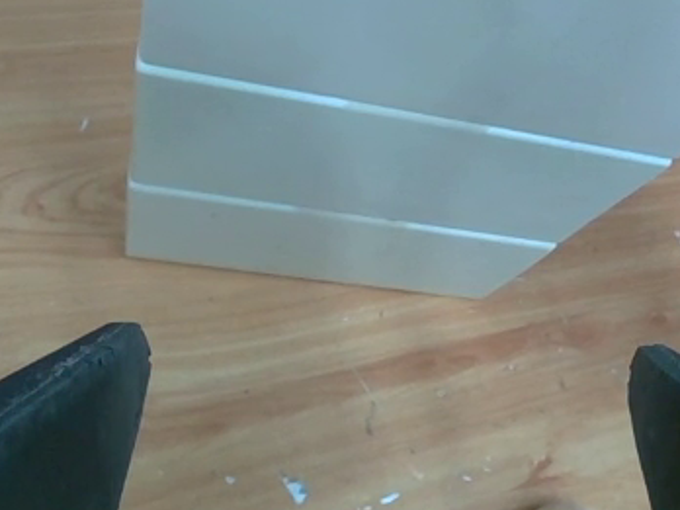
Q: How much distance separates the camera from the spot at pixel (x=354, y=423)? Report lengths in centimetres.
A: Depth: 37.9 centimetres.
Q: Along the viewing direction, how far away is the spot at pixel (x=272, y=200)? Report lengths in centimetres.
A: Close to 31.2 centimetres.
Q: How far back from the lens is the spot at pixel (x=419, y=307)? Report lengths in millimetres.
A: Approximately 405 millimetres.
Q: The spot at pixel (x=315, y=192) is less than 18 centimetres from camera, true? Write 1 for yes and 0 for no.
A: 0
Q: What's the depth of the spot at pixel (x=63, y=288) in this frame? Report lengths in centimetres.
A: Its depth is about 36.8 centimetres.
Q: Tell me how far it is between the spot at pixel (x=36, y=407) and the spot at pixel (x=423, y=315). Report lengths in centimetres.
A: Straight line: 30.8 centimetres.
